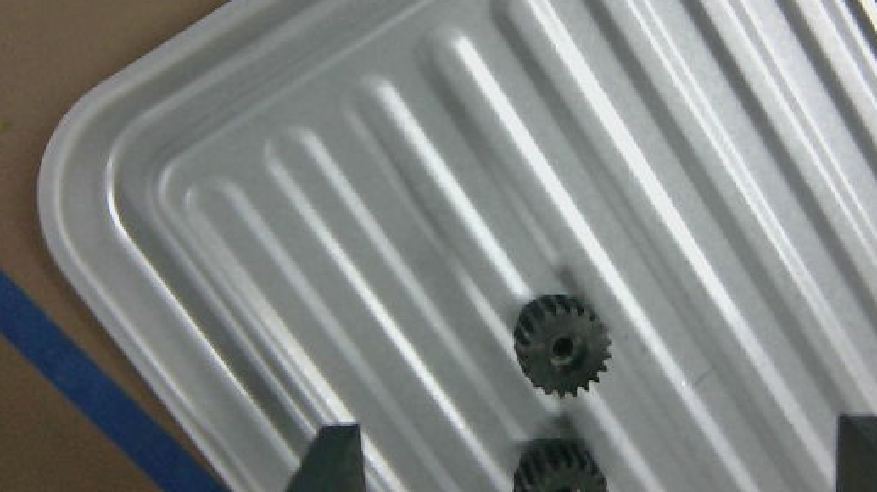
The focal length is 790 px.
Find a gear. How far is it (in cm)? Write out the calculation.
Position in the image: (560, 340)
Edges: (524, 308), (595, 379)
Span in pixels = √((595 - 524)² + (379 - 308)²) = 100 px
Real span ≈ 2.2 cm
Distance = focal length × real span / span in pixels = 790 × 2.2 / 100 = 17.4 cm
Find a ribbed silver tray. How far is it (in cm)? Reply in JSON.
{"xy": [603, 68], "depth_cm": 18.4}
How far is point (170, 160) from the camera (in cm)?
17.1
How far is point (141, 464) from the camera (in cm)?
17.8
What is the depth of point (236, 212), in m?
0.174
